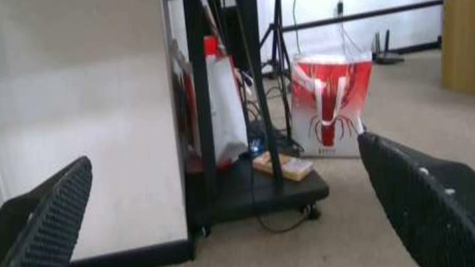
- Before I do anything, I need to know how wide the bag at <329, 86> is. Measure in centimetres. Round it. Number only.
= 26
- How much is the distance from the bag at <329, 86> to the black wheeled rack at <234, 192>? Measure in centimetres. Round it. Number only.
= 54
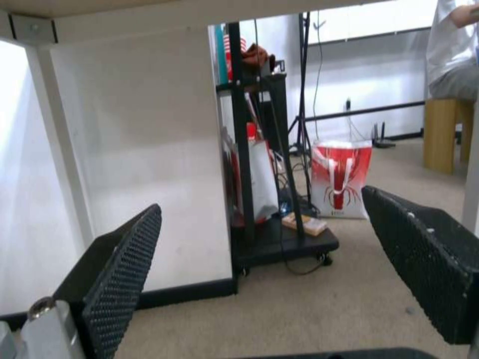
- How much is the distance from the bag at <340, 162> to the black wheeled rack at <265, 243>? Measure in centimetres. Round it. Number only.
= 55
